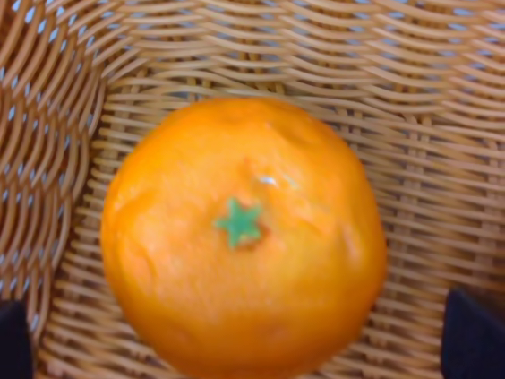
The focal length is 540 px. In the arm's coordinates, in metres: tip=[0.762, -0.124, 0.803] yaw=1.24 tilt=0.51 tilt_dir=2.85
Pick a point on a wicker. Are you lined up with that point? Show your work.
Wicker: pixel (60, 64)
Spot straight below the gripper: (237, 318)
Offset right in the image ≈ -0.053 m
Offset up in the image ≈ 0.075 m
Image right, in the arm's axes = (cos(yaw), sin(yaw)) = (cos(1.24), sin(1.24)) = (0.325, 0.946)
Image up, in the arm's axes = (-sin(yaw), cos(yaw)) = (-0.946, 0.325)
Move = offset right × image right + offset up × image up = -0.053 × (0.325, 0.946) + 0.075 × (-0.946, 0.325) = (-0.088, -0.026) m
Target = tip + move = (0.762, -0.124) + (-0.088, -0.026) = (0.674, -0.150) m
Distance to move = √((-0.088)² + (-0.026)²) = 0.092 m
Lined up (within 0.02 m)? 0.092 ≥ 0.02, so no
